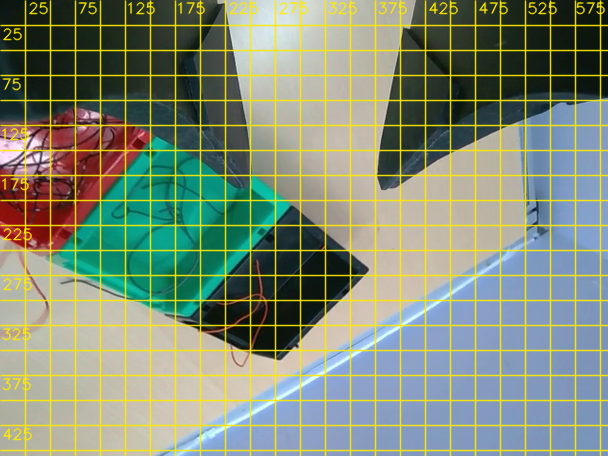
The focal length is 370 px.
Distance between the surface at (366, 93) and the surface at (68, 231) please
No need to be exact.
30 cm.
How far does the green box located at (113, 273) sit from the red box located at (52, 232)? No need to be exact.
7 cm.
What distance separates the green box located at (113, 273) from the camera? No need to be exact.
34 cm.
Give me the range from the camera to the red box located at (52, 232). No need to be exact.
28 cm.
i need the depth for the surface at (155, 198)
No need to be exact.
36 cm.
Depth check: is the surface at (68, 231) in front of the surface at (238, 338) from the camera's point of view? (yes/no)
Yes.
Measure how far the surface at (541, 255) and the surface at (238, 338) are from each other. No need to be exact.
48 cm.
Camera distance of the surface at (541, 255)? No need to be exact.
58 cm.
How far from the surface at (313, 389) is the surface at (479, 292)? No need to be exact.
29 cm.
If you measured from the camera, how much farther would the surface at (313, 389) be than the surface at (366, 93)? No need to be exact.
17 cm.
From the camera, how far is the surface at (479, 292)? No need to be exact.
57 cm.
